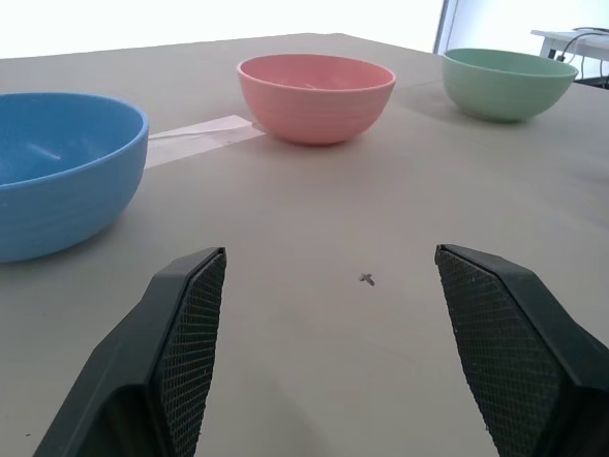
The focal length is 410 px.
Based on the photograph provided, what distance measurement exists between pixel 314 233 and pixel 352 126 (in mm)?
132

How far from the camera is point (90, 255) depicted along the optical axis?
21.5cm

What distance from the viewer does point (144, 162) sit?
0.231 meters

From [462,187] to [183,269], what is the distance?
285 millimetres

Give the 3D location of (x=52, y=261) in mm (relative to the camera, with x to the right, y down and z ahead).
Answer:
(-133, 17, 210)

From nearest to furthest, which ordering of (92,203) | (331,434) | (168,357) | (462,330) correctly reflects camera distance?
(168,357) → (462,330) → (331,434) → (92,203)

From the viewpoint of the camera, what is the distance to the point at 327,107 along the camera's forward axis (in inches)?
12.73

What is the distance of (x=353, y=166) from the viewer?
1.111 feet

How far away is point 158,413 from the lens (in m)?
0.060

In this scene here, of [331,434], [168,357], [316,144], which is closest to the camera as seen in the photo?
[168,357]

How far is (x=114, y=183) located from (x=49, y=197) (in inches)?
1.31

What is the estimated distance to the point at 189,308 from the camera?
0.074 meters

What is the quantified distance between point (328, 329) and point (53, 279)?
137 mm

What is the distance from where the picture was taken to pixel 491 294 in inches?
3.03

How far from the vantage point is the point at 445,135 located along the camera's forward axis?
42.0cm

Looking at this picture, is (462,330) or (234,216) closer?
(462,330)

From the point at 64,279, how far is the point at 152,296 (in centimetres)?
15.6

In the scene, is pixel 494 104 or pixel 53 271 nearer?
pixel 53 271

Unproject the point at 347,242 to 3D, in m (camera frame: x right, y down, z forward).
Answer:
(0.026, 0.008, 0.248)

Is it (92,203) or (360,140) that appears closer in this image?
(92,203)

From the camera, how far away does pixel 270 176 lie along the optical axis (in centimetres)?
31.6

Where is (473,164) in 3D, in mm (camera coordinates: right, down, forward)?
(149, -56, 362)

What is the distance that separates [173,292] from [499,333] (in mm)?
59
